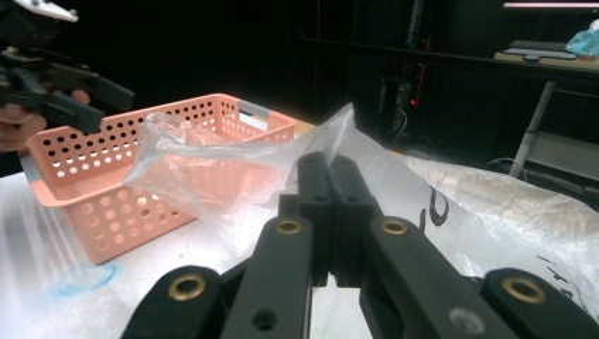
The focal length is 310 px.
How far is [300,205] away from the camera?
0.08 meters

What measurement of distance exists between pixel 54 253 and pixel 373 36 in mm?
1598

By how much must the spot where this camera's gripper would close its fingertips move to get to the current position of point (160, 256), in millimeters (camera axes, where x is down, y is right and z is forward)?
(82, -149, 197)

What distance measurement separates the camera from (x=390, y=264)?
61 millimetres

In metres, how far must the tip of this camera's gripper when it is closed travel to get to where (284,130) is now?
0.30

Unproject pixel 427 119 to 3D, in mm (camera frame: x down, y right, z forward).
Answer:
(-320, 822, 1964)

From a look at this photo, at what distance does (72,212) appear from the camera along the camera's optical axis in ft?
0.85

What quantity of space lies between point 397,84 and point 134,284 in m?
1.90

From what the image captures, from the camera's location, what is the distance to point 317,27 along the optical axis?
4.919 ft

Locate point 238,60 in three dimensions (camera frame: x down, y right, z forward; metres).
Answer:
(-0.528, -0.295, 1.482)

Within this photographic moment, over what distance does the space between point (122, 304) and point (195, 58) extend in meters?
1.23

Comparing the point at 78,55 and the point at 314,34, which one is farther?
the point at 314,34

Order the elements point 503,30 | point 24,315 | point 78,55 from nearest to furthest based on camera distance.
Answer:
point 24,315, point 78,55, point 503,30

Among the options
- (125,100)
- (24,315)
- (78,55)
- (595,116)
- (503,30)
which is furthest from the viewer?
(503,30)

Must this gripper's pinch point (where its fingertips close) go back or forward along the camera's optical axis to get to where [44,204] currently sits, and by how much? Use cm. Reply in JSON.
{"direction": "forward", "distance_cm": 13.6}

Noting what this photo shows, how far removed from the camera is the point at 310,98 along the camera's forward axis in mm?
1655

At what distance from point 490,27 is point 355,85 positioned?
837 mm

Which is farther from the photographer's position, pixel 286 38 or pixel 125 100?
pixel 286 38

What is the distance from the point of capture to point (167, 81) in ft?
4.02

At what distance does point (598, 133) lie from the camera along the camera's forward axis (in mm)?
1244

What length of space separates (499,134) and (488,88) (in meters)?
0.25

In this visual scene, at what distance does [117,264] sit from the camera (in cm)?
30.0

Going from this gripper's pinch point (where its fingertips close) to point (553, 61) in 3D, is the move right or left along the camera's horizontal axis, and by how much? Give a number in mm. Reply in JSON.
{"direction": "right", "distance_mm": 775}

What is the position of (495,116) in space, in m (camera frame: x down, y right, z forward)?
(-0.274, 1.019, 1.586)

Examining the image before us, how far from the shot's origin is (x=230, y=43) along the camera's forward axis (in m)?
1.42

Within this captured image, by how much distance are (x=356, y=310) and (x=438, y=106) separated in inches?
74.25
